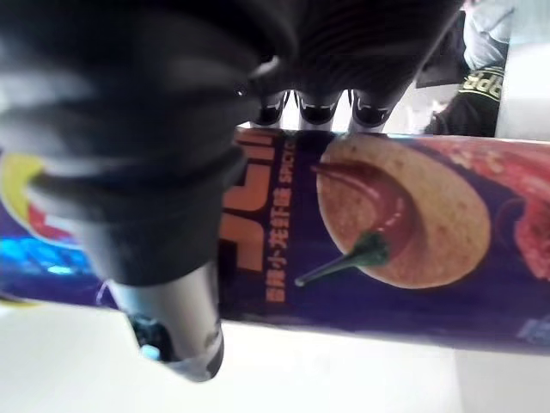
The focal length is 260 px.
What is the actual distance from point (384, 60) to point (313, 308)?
7.1 centimetres

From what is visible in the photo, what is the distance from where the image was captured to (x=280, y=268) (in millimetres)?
80

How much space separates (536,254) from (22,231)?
0.157 meters

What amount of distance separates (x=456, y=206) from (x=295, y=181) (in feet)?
0.158

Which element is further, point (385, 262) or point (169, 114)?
point (385, 262)

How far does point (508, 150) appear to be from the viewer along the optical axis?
0.267 feet

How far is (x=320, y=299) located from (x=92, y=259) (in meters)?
0.062

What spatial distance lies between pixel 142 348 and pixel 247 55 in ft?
0.251

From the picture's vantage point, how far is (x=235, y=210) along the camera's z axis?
82 mm

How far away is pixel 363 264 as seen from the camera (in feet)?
0.256

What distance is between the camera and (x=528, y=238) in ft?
0.241

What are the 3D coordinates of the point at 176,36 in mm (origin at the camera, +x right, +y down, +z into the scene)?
(-14, -27, 39)

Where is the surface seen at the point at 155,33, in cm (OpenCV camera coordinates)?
(-1.6, -2.6, 3.7)

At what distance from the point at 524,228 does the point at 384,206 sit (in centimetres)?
3.9

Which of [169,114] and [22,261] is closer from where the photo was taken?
[169,114]

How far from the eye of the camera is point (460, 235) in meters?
0.076

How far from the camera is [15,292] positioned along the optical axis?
0.290ft

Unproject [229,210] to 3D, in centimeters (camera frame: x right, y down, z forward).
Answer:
(-1.2, -0.2, 8.2)

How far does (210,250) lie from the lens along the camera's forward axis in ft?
0.212

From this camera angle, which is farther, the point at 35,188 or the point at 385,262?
the point at 385,262

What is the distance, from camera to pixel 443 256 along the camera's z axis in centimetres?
7.6
